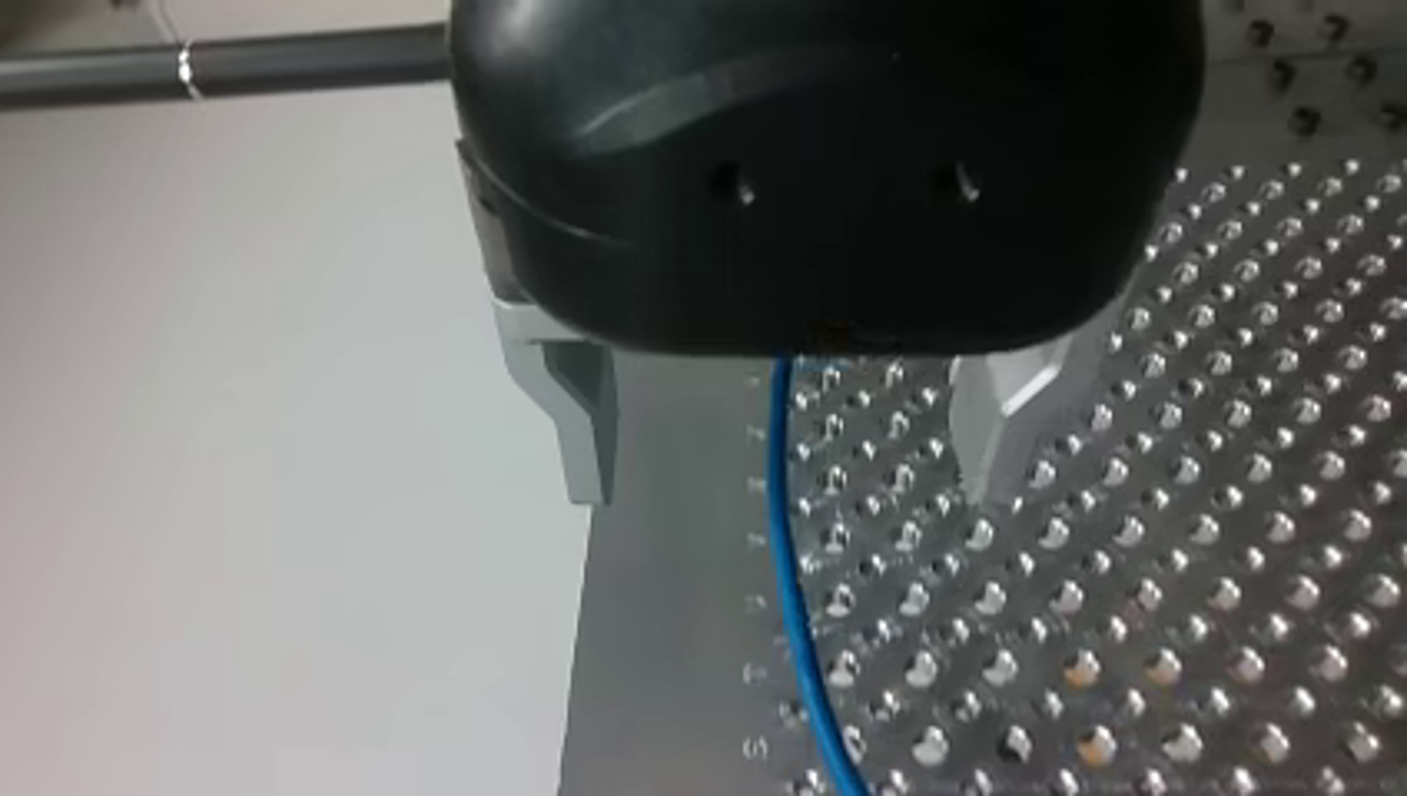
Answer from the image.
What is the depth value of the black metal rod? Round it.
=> 0.53 m
